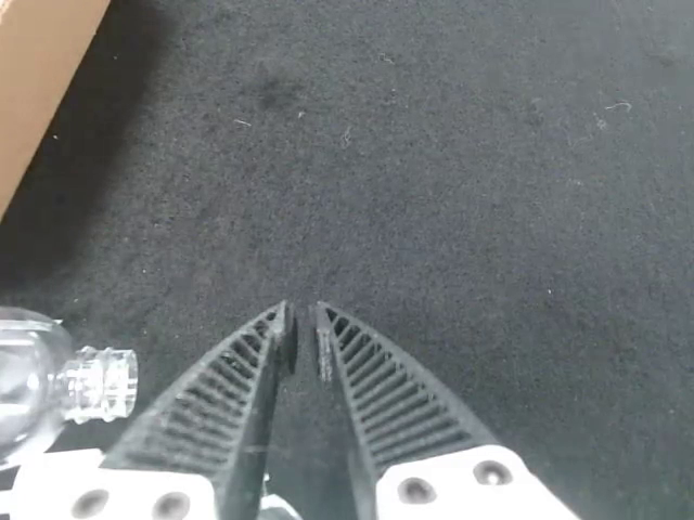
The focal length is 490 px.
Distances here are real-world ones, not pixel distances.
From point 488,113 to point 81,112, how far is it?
6.71 inches

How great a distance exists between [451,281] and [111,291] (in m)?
0.123

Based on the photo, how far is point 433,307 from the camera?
0.186 metres

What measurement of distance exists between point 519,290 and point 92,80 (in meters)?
0.187

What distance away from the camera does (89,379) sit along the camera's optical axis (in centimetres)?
13.3

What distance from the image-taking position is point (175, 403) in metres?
0.099

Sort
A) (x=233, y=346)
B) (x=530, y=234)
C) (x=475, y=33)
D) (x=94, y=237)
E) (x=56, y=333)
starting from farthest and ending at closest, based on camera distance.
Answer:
(x=475, y=33), (x=530, y=234), (x=94, y=237), (x=56, y=333), (x=233, y=346)

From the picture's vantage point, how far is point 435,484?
0.259 feet

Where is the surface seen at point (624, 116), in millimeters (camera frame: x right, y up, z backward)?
(138, 67, -241)

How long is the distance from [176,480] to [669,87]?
11.46 inches

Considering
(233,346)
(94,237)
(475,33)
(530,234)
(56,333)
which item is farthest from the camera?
(475,33)

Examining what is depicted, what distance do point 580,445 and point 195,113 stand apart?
19.2 cm

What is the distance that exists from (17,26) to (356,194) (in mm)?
121

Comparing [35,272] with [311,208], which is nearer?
[35,272]

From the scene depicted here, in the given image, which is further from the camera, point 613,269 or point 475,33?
point 475,33

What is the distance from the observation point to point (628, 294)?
205 mm

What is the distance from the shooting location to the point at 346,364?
0.113 metres

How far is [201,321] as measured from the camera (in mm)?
168

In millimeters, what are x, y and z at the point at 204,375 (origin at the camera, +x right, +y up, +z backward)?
(-30, -26, -107)

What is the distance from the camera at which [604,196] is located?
0.725ft

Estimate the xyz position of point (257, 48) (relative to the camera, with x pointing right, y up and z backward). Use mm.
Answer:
(-36, 89, -213)

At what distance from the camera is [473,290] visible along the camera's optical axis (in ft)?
0.629
